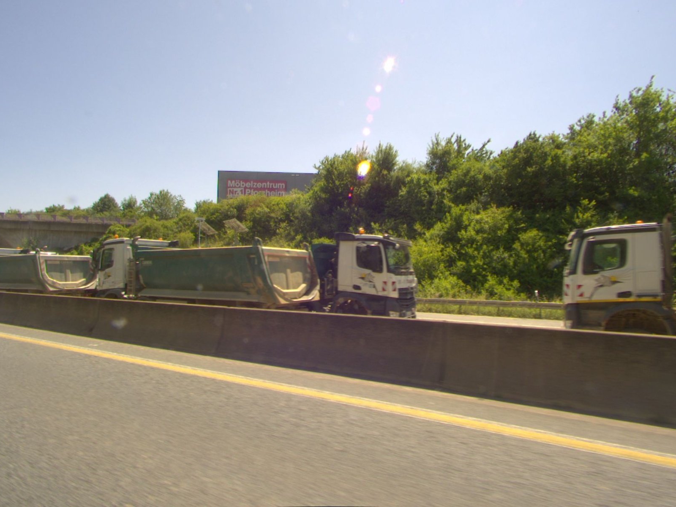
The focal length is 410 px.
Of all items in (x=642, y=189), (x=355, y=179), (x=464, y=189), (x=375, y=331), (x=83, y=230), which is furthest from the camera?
(x=83, y=230)

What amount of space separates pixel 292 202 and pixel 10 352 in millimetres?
41964

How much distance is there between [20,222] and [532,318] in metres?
67.6

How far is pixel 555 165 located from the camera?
28141mm

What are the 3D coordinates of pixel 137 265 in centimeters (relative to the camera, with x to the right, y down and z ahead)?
(-706, 41, 1441)

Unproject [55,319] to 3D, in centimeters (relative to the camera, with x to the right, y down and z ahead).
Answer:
(-714, 159, 1028)

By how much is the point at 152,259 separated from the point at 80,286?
792 centimetres

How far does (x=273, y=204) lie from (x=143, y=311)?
41.0 metres

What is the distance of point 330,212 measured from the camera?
4449 cm

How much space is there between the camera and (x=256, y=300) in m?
11.3

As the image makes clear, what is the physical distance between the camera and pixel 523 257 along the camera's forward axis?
25550mm

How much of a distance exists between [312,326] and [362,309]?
7.06 metres

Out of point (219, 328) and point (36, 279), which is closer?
point (219, 328)

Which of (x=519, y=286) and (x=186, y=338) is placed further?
(x=519, y=286)

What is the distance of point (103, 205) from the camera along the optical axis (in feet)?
257

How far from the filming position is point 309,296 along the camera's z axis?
12.6 meters

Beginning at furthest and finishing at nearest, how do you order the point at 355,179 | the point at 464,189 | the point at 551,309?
the point at 355,179 > the point at 464,189 > the point at 551,309

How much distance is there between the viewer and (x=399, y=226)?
35333 mm

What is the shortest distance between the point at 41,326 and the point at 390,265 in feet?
31.1

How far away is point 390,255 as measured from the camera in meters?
12.6

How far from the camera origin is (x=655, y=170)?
2899 cm

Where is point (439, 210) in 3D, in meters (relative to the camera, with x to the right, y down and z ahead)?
(8.24, -3.37, 34.02)
